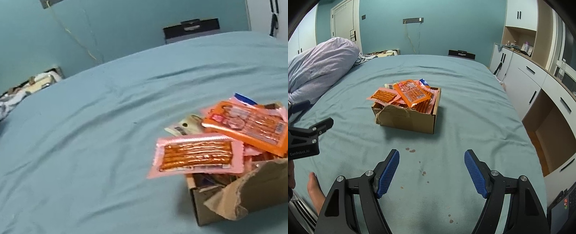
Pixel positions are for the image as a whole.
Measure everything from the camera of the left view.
700 millimetres — is pixel (x=124, y=14) closer than that to the camera?
A. Yes B. No

B

Depth of the pink pack at (x=198, y=156) from the viewer?
A. 91 millimetres B. 159 millimetres C. 485 millimetres D. 278 millimetres

D

the depth at pixel (x=287, y=213)?
A. 53 millimetres B. 256 millimetres C. 117 millimetres D. 24 millimetres

B

